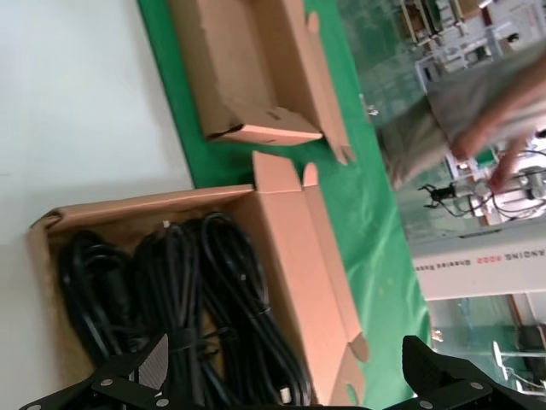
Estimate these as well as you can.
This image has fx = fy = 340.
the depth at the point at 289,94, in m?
about 0.481 m
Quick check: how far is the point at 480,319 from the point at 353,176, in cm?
about 420.0 cm
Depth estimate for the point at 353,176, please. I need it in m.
about 0.646 m
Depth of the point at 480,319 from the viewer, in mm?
about 3894 mm
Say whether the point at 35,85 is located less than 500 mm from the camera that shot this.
yep
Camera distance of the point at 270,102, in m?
about 0.478 m
